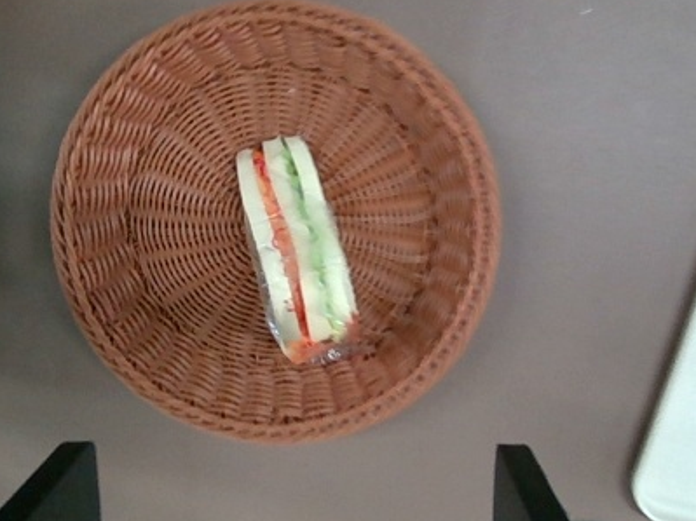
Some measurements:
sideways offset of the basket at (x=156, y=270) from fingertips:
12.8 centimetres left
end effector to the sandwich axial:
25.6 centimetres
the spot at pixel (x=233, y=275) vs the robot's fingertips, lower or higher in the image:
Higher
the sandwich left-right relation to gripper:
Left
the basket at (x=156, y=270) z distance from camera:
49.2 centimetres
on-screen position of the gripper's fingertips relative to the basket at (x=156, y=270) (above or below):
Below
